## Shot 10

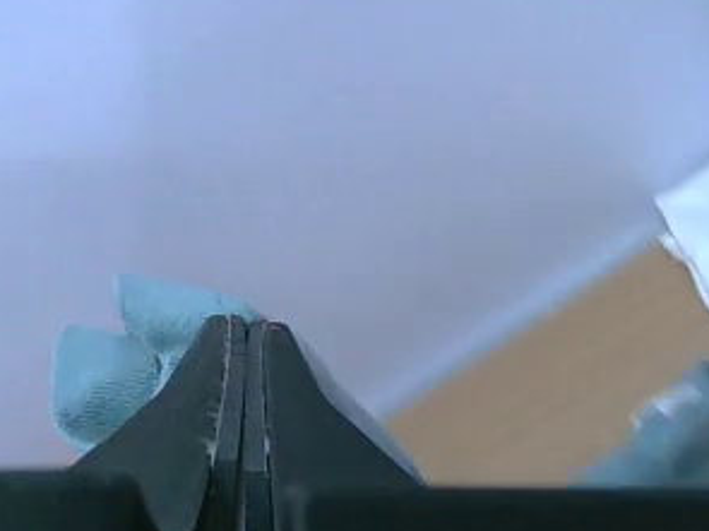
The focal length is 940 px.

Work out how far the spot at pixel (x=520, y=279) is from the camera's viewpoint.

Roughly 96.8 cm

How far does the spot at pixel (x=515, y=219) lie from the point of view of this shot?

Roughly 92.9 cm

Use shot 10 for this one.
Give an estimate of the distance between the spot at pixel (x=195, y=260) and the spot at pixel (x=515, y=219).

Roughly 31.5 cm

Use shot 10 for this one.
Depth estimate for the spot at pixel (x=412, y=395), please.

Roughly 101.5 cm

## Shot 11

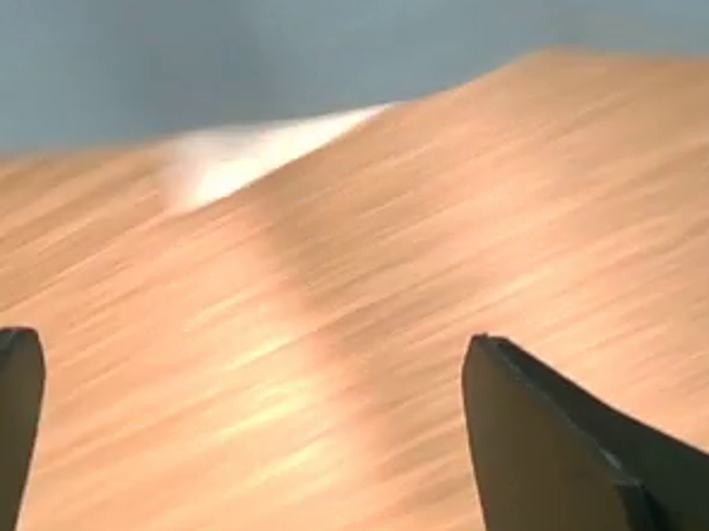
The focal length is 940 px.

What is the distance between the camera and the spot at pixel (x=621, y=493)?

Roughly 8.7 cm

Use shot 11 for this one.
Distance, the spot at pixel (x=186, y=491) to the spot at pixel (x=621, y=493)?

Roughly 26.2 cm

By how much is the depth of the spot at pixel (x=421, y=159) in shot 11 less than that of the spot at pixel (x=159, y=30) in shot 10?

48.7 cm

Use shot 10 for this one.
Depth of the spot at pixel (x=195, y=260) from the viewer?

Roughly 93.0 cm

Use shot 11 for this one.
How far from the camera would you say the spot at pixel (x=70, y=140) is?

Roughly 30.2 cm

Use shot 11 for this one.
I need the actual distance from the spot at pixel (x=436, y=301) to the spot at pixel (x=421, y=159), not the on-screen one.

Roughly 4.8 cm

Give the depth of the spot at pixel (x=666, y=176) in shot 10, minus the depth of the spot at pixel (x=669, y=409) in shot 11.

58.5 cm

